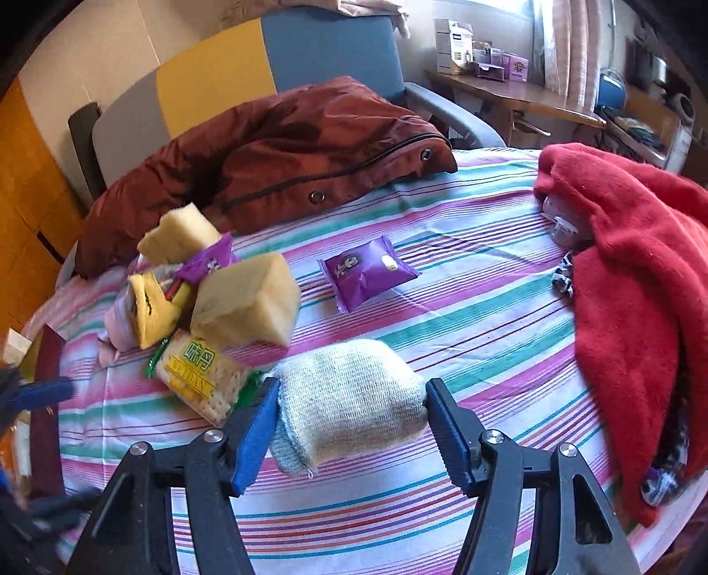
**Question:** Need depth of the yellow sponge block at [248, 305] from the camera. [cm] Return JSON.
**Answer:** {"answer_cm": 16.0}

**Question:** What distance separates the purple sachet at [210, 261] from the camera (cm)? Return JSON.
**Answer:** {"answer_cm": 19.6}

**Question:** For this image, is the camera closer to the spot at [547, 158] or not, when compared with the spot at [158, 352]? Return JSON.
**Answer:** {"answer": false}

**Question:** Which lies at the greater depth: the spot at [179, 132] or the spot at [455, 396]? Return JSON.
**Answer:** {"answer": "spot at [179, 132]"}

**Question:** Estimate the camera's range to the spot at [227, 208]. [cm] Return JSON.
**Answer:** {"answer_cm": 27.2}

